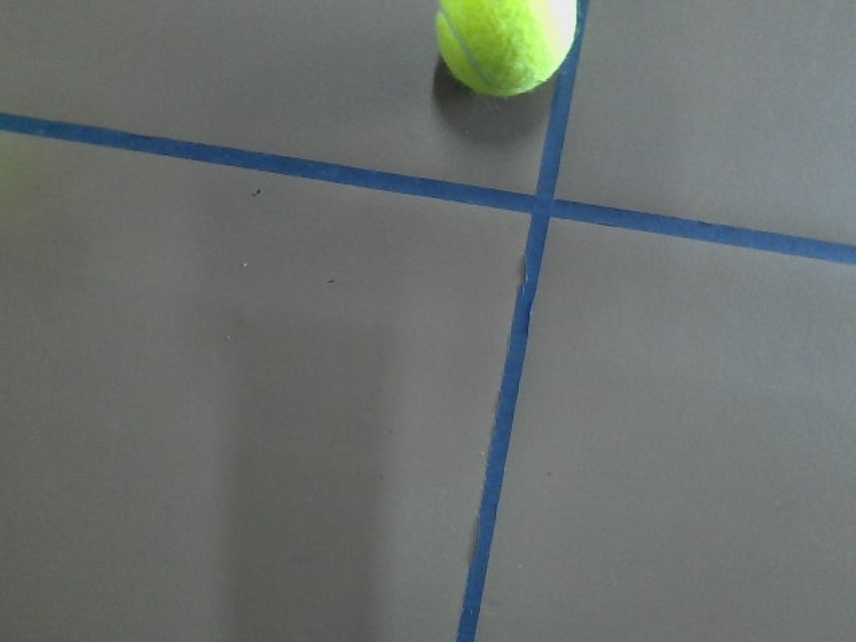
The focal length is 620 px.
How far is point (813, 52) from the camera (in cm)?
33.1
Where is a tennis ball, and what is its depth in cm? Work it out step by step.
Pixel: (503, 47)
Opposite edges: (439, 48), (569, 48)
Size in pixels = 569 − 439 = 130 px
Physical size ≈ 6.2 cm
Distance from the camera = focal length × physical size / size in pixels = 620 × 6.2 / 130 = 29.6 cm
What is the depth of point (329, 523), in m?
0.357
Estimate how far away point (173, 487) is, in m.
0.361
